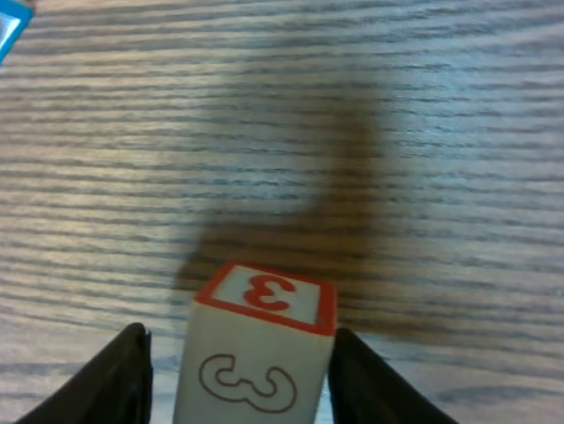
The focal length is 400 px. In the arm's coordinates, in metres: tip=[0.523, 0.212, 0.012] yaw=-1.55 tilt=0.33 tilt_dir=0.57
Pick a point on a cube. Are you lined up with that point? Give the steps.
Cube: at (259, 342)
Where the gripper would land: (248, 347)
Gap right in the picture ~ 0.004 m
Gap up in the picture ~ 0.009 m
Picture right, in the arm's axes = (cos(yaw), sin(yaw)) = (cos(-1.55), sin(-1.55)) = (0.021, -1.000)
Picture up, in the arm's axes = (-sin(yaw), cos(yaw)) = (1.000, 0.021)
Move = gap right * picture right + gap up * picture up = 0.004 * (0.021, -1.000) + 0.009 * (1.000, 0.021) = (0.009, -0.004) m
Target = tip + move = (0.523, 0.212) + (0.009, -0.004) = (0.532, 0.208) m
Length of the move = sqrt(0.009**2 + (-0.004)**2) = 0.010 m
Lined up (within 0.02 m)? 0.010 < 0.02, so yes
